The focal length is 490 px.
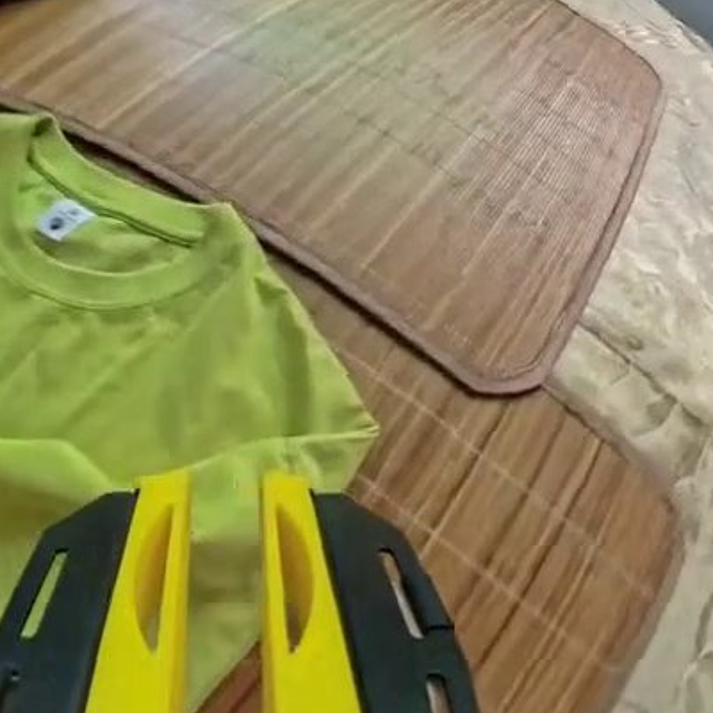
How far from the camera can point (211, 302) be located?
339 mm

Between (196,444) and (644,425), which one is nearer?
(196,444)

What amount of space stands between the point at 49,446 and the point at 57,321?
0.093 metres

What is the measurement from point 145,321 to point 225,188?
0.129 m

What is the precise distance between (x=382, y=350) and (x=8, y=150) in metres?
0.358

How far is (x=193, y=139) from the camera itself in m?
0.399

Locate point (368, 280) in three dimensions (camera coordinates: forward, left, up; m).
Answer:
(0.378, -0.010, 0.056)

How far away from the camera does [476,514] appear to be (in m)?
0.334

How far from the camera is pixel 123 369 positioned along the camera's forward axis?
0.313m

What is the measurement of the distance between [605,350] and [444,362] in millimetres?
155

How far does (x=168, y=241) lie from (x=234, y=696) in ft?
1.060

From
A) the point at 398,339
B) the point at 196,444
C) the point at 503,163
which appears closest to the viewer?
the point at 196,444

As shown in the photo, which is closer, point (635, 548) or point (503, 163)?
point (635, 548)

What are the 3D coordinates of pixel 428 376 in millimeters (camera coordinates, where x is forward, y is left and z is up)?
(363, -52, -13)

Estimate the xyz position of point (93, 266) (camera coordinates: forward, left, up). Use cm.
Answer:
(33.3, 18.5, 7.5)

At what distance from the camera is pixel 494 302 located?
15.73 inches

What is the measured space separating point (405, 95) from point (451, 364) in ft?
0.928

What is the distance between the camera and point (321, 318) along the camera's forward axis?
1.183 ft

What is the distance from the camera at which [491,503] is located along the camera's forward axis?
0.339 m

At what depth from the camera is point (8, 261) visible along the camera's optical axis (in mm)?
323

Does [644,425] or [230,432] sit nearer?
[230,432]

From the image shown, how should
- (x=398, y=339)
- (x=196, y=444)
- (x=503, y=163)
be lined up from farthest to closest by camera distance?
(x=503, y=163)
(x=398, y=339)
(x=196, y=444)

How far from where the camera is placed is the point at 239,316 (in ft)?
1.108
